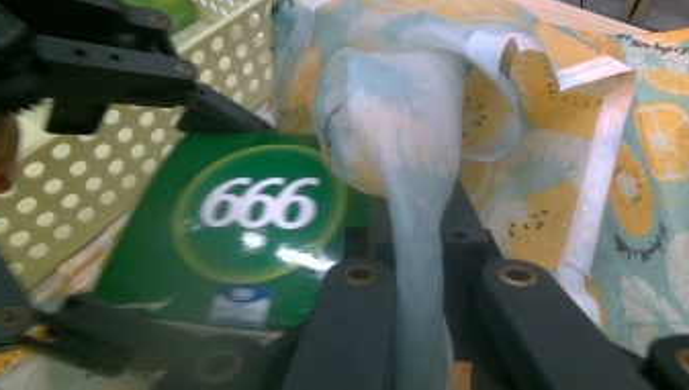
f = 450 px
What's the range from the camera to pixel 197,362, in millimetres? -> 59 millimetres.
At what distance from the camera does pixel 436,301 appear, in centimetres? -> 7.7 centimetres.
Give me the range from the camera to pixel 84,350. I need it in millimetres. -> 124 millimetres.
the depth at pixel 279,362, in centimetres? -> 6.3 centimetres.
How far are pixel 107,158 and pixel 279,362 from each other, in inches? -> 9.4 inches.
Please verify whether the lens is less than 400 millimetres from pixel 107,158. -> Yes.
